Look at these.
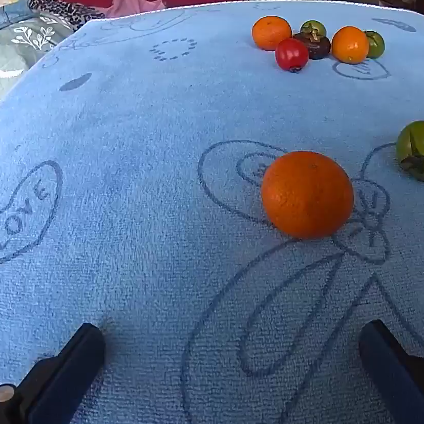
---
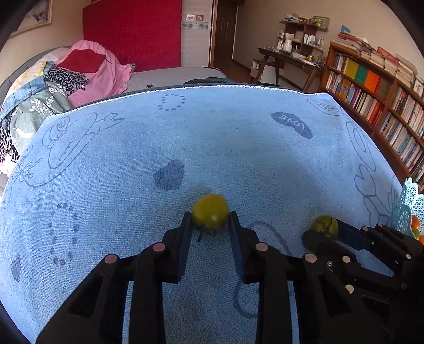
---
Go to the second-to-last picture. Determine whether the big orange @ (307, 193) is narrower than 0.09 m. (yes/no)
yes
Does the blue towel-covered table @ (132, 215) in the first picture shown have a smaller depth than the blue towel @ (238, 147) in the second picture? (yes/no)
yes
